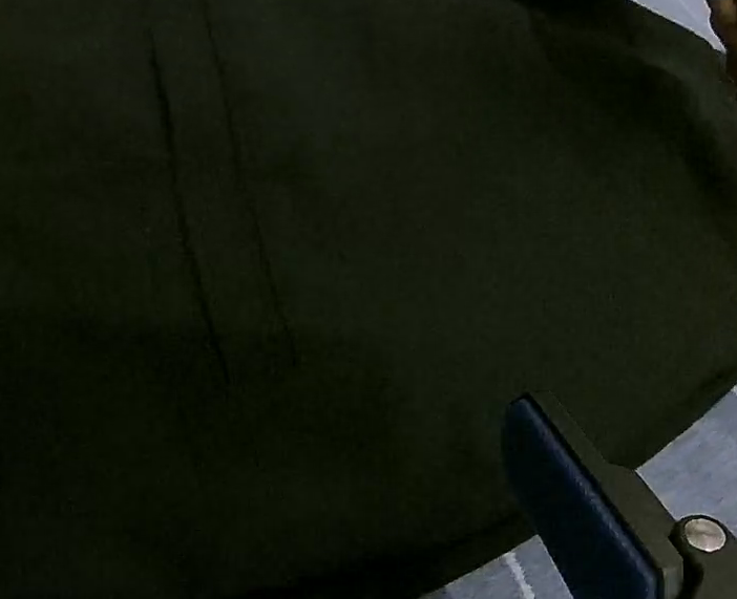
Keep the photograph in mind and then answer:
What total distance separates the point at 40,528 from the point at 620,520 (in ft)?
0.32

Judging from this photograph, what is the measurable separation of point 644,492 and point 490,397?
7.5 cm

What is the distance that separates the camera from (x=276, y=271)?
145 mm

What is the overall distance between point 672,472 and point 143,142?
0.18 meters

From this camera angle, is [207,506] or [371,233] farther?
[371,233]

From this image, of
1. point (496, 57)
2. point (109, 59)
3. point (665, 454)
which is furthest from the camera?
point (496, 57)

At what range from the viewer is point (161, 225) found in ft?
0.44

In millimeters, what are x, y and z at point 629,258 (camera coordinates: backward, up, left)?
(-212, 11, -91)

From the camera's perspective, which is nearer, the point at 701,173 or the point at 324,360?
the point at 324,360

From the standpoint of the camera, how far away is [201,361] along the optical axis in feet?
0.42

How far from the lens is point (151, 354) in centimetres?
12.5

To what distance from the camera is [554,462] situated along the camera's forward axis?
0.10 metres

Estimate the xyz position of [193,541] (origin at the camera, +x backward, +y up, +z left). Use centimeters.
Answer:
(-11.6, -4.8, 3.1)

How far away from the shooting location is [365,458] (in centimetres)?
13.9

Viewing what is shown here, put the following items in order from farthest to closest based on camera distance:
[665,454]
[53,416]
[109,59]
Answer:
[665,454] → [109,59] → [53,416]

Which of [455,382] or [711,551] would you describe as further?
[455,382]

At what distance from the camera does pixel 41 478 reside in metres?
0.11

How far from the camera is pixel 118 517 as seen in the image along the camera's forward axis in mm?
111

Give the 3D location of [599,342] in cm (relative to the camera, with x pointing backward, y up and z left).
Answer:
(-18.9, -1.5, -7.1)

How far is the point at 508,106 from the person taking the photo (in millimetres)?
207

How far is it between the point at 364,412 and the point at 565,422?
0.05 meters

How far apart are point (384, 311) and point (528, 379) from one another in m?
0.05

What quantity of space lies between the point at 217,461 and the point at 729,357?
193mm
